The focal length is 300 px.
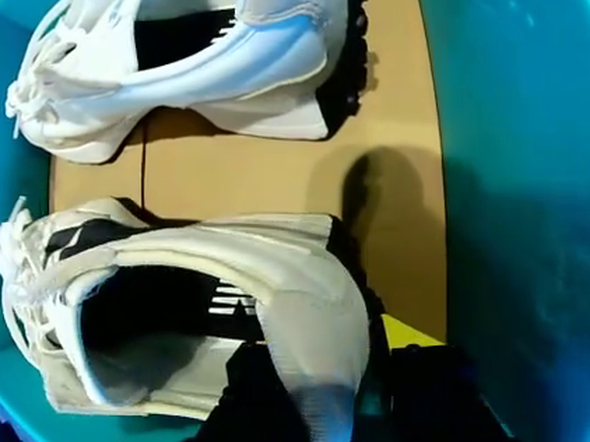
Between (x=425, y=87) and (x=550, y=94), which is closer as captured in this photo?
(x=550, y=94)

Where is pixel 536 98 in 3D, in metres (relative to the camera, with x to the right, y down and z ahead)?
(0.073, -0.039, 0.063)

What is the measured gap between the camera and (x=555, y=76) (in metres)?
0.051

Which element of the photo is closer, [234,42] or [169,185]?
[234,42]

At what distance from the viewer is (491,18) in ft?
0.251

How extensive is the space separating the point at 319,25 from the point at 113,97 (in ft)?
0.295

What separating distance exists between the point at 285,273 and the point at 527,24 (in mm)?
115

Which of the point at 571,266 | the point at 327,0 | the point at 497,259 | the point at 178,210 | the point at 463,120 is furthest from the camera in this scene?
the point at 178,210

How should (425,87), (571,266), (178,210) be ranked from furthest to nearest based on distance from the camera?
(178,210)
(425,87)
(571,266)

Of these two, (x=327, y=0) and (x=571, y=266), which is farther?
(x=327, y=0)

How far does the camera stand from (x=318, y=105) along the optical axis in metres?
0.146

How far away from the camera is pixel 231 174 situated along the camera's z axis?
186 millimetres

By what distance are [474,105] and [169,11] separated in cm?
18.6

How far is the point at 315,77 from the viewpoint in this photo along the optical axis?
0.401 ft

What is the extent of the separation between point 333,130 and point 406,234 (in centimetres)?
7.6

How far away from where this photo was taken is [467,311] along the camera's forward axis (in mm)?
134

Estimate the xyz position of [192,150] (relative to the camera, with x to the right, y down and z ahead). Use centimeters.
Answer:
(-7.2, -4.7, 19.0)

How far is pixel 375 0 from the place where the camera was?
162 mm

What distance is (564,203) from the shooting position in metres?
0.057

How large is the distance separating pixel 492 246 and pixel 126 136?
252 millimetres

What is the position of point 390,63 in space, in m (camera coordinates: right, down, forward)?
(0.058, -0.103, 0.164)

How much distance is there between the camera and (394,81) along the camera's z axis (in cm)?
16.4

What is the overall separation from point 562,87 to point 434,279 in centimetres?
13.8
